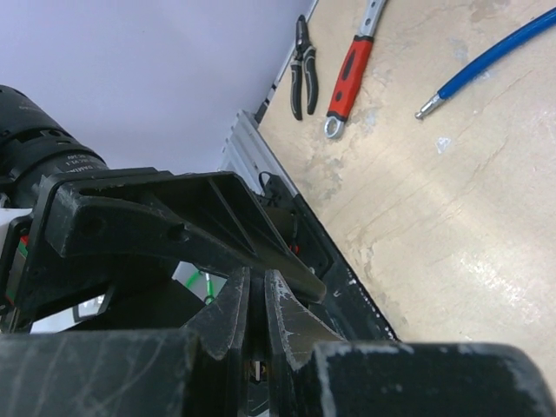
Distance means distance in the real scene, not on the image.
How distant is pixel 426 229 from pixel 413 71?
7.03 inches

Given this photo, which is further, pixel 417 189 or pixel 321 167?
pixel 321 167

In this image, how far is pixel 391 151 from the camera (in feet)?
1.445

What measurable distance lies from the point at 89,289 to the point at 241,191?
0.288 feet

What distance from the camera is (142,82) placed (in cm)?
63.5

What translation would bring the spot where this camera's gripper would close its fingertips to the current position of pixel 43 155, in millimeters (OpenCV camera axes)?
(-103, -53, 25)

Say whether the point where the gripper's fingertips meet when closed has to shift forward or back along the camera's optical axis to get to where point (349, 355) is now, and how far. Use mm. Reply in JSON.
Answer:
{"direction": "back", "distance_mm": 116}

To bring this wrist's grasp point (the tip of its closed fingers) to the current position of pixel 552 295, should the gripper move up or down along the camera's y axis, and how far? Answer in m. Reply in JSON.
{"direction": "down", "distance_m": 0.040}

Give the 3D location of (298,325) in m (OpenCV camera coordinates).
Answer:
(0.005, 0.027, 0.086)

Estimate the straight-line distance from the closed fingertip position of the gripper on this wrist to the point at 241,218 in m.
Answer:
0.054

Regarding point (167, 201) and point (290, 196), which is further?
point (290, 196)

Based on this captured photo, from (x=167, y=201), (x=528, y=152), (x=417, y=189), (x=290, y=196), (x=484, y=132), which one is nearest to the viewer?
(x=167, y=201)

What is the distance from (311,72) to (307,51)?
0.036m

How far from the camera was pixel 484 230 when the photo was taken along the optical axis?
1.134 feet

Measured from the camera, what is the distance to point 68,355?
3.1 cm

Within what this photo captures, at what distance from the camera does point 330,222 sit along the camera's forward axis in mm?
513

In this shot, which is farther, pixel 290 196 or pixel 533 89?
pixel 290 196

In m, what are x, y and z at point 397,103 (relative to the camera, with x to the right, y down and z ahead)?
(0.138, -0.121, 0.442)

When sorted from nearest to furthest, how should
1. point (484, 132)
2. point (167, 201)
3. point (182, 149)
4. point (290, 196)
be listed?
point (167, 201)
point (484, 132)
point (290, 196)
point (182, 149)

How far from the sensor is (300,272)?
0.181 m

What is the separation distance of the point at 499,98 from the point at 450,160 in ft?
0.223

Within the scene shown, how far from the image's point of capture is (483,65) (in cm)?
35.7

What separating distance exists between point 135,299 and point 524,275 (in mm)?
303

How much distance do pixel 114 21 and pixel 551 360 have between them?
2.173ft

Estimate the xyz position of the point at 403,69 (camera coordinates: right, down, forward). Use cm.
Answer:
(14.4, -15.9, 43.9)

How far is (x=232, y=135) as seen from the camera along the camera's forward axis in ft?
2.518

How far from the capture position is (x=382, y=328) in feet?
1.377
